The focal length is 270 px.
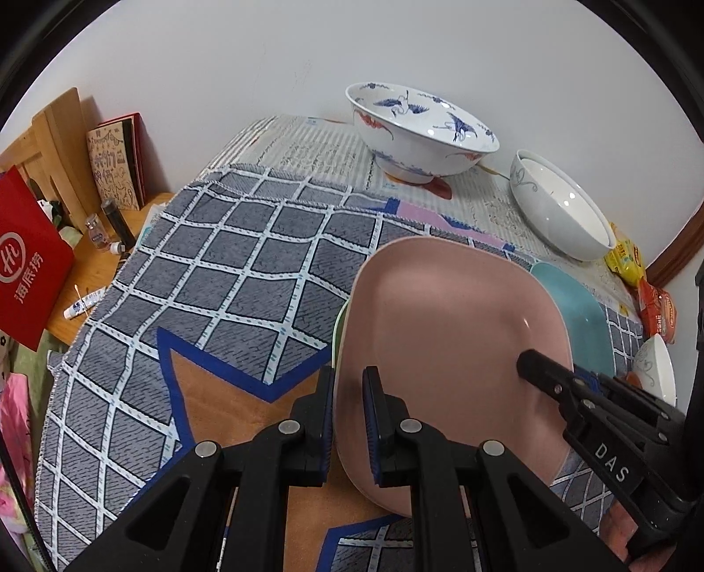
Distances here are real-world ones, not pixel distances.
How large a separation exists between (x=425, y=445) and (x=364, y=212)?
7.62 inches

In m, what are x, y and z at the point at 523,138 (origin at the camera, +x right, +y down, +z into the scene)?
(0.278, -0.264, 0.299)

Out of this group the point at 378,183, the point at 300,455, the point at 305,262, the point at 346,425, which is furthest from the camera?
the point at 378,183

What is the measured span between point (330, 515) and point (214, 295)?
0.152 metres

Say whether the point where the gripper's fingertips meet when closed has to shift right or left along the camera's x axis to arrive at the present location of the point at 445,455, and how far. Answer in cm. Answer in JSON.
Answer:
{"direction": "right", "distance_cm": 2.7}

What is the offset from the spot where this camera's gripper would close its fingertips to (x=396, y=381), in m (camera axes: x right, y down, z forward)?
(0.026, 0.005, 0.005)

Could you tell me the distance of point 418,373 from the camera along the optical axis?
0.141m

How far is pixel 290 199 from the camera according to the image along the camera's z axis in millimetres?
226

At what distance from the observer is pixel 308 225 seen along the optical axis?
0.210 metres

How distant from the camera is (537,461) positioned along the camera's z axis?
0.374 feet

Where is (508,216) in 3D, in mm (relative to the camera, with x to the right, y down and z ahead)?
(211, -117, 295)

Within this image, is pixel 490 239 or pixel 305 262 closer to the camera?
pixel 305 262

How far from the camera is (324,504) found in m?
0.118

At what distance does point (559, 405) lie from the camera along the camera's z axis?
104 mm

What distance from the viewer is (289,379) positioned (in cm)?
14.1

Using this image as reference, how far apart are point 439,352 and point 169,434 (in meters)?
0.159

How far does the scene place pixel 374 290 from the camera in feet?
0.486

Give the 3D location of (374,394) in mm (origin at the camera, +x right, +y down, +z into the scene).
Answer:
(10, 32, 94)

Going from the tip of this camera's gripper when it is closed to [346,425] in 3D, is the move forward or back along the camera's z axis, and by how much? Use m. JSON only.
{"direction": "back", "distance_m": 0.019}

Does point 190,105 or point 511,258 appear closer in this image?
point 511,258

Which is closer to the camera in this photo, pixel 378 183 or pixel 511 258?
pixel 511 258

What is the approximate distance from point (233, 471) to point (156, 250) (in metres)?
0.190

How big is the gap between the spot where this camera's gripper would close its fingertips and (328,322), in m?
0.043

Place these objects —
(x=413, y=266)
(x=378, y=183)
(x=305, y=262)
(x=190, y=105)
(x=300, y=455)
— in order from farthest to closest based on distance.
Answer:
(x=190, y=105) > (x=378, y=183) > (x=305, y=262) > (x=413, y=266) > (x=300, y=455)

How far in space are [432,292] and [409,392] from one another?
63mm

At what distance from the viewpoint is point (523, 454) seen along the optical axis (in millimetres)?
121

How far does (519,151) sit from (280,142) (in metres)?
0.329
